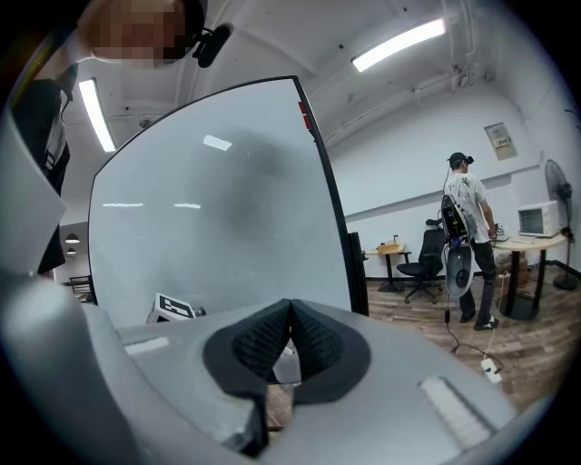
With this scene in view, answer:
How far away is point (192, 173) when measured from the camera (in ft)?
0.998

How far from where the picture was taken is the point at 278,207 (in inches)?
11.81

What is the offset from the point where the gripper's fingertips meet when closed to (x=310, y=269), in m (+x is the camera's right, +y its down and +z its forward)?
(0.049, 0.028, 0.185)

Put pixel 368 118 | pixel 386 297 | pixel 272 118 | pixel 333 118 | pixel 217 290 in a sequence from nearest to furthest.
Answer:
pixel 217 290 < pixel 272 118 < pixel 386 297 < pixel 368 118 < pixel 333 118

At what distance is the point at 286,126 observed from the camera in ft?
1.032

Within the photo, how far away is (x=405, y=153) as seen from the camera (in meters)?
1.831

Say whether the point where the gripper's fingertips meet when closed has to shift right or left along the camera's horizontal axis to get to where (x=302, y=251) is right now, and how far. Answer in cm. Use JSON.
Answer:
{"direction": "right", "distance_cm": 3.1}

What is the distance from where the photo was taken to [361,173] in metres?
2.525

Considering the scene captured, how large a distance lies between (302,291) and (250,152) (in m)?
0.357

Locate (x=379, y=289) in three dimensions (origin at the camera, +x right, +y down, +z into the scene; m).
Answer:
(1.500, 0.971, 1.996)

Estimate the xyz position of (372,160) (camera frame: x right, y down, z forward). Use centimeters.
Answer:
(160.9, -143.0, 230.9)

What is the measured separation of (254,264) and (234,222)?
10.6cm

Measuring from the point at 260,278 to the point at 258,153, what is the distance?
297 millimetres

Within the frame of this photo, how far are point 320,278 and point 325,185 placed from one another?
21.1 cm

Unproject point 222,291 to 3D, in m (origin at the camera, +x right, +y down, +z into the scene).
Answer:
(-0.161, 0.138, 0.287)

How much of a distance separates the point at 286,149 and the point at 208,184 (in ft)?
0.702

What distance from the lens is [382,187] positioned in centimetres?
225.7

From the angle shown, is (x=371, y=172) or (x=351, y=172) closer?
(x=371, y=172)

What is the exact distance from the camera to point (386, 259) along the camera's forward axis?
2.079 meters

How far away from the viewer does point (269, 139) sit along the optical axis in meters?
0.311

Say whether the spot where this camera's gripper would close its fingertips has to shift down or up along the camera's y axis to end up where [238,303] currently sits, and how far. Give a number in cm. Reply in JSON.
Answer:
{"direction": "down", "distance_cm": 11.3}

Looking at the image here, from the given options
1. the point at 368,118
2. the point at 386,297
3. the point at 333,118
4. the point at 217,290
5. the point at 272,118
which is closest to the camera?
the point at 217,290

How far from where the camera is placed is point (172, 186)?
30.2 cm

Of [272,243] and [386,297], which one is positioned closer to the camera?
[272,243]

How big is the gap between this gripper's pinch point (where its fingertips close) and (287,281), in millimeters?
191

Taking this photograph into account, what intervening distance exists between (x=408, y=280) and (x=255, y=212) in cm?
277.9

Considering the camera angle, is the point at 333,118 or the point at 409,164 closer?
the point at 409,164
